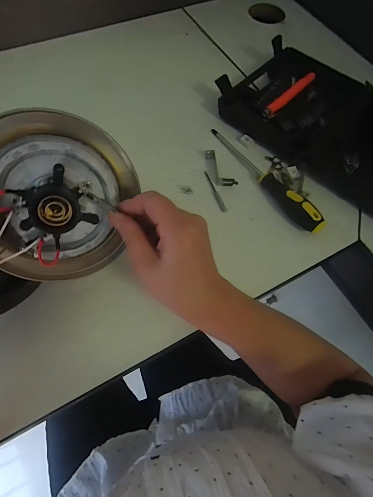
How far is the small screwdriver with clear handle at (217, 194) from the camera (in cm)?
39.2
